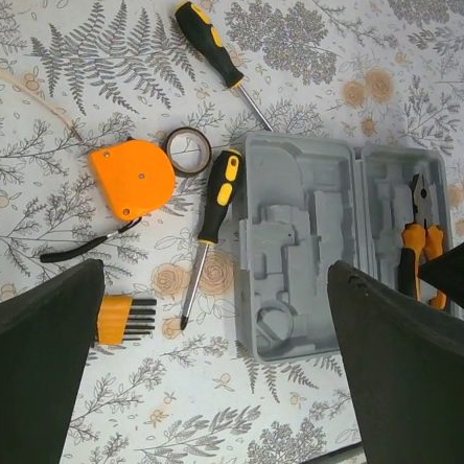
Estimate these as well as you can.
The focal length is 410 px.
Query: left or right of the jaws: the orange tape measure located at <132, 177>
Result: Pretty sure it's left.
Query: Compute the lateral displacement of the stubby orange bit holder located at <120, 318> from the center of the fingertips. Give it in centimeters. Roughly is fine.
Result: Should be 8 centimeters to the left.
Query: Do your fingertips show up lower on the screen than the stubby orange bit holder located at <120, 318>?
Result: No.
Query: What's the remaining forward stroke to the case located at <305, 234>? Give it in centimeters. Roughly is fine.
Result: About 15 centimeters along the axis.
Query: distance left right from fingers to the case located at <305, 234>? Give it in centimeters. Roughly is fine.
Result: About 8 centimeters to the right, I think.
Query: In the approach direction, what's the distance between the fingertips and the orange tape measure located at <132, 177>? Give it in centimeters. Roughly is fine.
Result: Roughly 14 centimeters.
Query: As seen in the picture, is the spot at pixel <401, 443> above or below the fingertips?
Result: In the picture, the spot at pixel <401, 443> is below the fingertips.
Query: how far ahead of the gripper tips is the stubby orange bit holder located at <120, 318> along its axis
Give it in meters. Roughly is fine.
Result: Estimated 0.06 meters.
